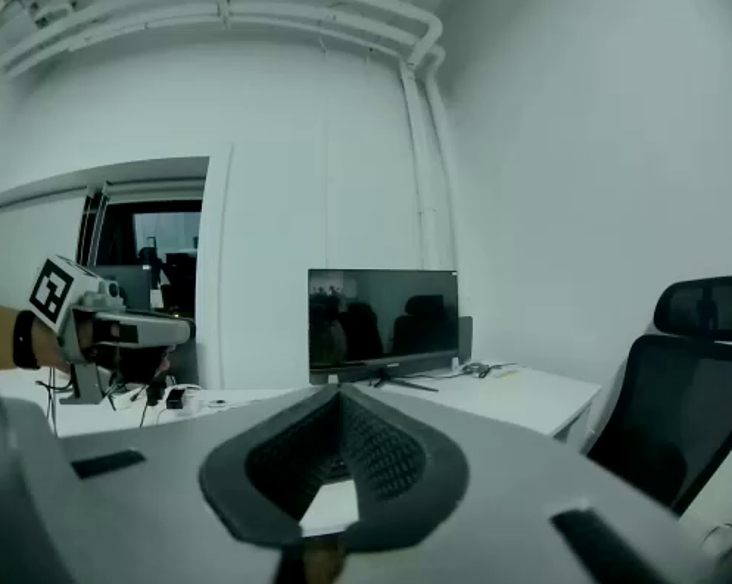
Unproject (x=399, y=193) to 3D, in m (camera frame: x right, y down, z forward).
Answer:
(0.195, -0.540, 1.157)

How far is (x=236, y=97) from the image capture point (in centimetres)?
83.1

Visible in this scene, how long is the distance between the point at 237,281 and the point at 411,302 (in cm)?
72.8

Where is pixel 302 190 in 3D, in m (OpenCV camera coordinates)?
(-0.296, -0.486, 0.964)

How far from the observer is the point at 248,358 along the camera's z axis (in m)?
0.86

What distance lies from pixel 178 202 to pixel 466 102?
6.558 feet

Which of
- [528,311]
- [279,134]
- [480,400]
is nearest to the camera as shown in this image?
[480,400]

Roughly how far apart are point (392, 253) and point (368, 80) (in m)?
1.23

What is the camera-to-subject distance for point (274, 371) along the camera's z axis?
89.7 cm

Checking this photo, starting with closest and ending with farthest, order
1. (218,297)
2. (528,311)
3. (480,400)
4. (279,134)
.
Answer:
(480,400) → (218,297) → (279,134) → (528,311)

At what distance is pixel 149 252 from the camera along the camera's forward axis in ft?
3.05

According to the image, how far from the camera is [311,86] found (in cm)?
99.0

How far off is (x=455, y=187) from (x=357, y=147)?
61.5 cm

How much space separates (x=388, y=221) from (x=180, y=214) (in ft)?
3.89

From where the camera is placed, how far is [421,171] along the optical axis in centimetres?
112.8

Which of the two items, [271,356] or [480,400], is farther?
[271,356]

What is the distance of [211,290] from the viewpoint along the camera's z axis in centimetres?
79.6

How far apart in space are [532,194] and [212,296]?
157.9cm

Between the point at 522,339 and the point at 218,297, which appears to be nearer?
the point at 218,297

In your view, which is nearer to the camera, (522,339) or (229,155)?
(229,155)

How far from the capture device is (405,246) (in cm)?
115.2

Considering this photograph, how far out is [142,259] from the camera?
921 millimetres

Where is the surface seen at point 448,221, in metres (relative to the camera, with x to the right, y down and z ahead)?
(0.498, -0.414, 1.264)
